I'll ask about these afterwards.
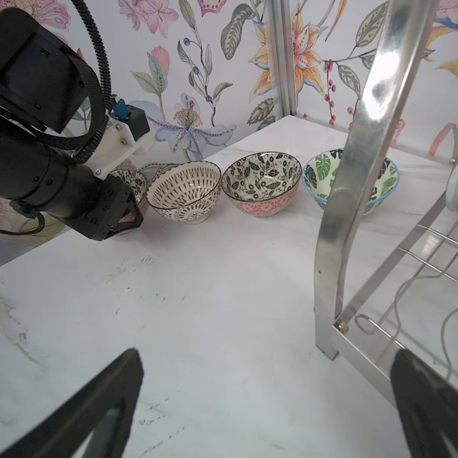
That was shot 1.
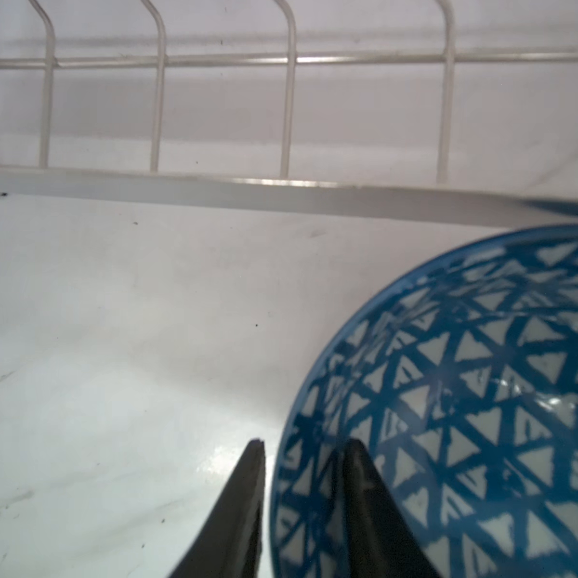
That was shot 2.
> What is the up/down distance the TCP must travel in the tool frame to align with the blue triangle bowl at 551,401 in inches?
up 0.3 in
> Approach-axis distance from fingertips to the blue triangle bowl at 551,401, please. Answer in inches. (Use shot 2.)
0.6 in
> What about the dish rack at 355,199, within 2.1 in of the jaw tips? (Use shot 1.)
no
